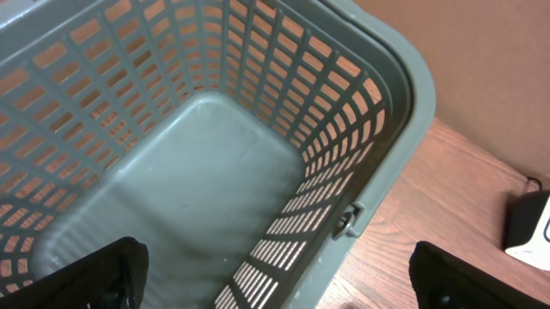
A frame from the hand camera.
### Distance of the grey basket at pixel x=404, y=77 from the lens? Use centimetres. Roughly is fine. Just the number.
22

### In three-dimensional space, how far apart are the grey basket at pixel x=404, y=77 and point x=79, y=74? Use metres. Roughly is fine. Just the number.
0.30

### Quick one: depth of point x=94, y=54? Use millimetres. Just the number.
286

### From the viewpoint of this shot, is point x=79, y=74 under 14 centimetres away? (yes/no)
No

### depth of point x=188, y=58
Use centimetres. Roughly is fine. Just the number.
40

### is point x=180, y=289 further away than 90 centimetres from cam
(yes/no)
No

